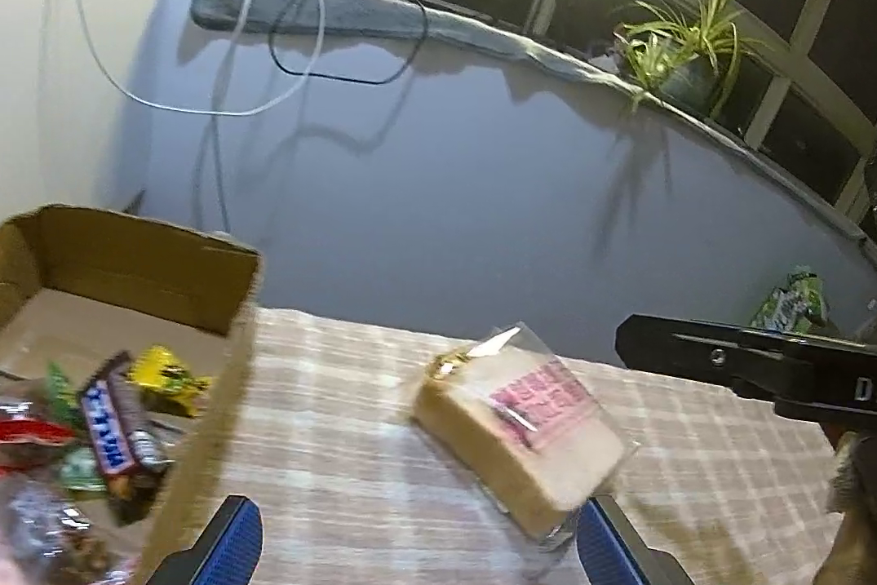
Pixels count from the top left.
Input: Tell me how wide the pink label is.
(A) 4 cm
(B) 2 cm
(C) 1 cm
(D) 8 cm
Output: A
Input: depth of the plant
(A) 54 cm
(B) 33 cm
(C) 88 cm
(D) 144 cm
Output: A
